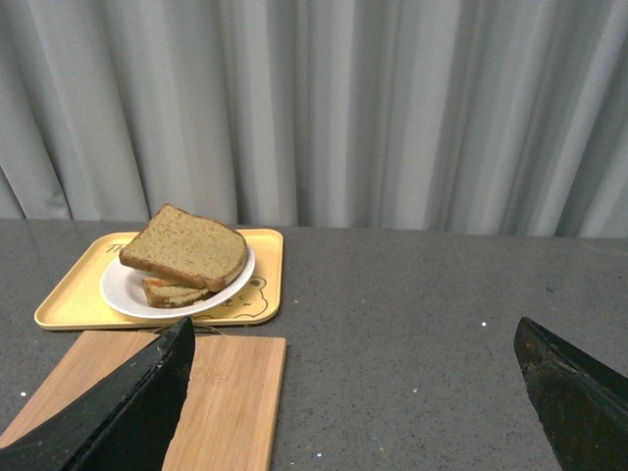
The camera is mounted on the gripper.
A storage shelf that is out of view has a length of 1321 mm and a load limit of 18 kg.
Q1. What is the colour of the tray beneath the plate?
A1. The tray is yellow.

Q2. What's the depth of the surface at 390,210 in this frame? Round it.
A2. 29 inches

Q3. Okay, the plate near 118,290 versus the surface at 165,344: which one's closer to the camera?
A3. the surface at 165,344

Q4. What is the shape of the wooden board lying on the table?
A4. Flat and rectangular

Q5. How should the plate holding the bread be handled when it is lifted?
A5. The plate should be kept level and lifted slowly so that the bread does not slide off.

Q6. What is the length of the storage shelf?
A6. The storage shelf has a length of 1321 mm.

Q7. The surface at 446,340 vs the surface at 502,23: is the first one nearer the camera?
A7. yes

